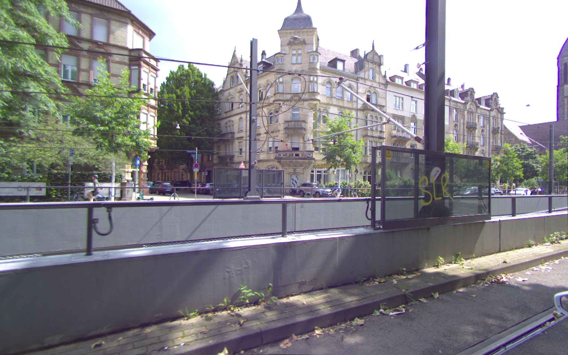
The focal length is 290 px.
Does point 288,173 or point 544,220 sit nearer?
point 544,220

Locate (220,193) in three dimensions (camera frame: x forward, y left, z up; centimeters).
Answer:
(1130, 253, -51)

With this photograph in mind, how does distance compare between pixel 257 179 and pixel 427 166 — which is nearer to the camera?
pixel 427 166

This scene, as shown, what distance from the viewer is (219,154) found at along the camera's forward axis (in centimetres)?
4756

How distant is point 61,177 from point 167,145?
21.2 meters

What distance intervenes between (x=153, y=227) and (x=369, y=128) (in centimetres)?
3535

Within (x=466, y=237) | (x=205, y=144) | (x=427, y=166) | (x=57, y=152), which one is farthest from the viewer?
(x=205, y=144)

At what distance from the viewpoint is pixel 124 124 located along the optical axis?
1697 cm

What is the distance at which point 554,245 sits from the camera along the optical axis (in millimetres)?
6647

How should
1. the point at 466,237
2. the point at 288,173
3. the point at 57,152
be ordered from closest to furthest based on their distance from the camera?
the point at 466,237
the point at 57,152
the point at 288,173

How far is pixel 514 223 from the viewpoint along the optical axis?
641 centimetres

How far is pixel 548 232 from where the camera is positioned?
7215mm

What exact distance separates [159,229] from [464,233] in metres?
9.06

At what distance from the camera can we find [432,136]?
195 inches

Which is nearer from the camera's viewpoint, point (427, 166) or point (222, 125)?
point (427, 166)

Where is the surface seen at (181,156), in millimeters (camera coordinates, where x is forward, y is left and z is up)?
(41501, 14867, 3244)

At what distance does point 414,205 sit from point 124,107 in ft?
59.2

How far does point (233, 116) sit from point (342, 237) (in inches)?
1356

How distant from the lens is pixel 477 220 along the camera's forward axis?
221 inches

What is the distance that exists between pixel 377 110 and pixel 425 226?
2526mm

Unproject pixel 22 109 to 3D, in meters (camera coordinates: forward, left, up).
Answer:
(22.40, 20.31, 5.21)

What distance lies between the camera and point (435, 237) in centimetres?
491

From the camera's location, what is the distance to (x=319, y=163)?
1375 inches
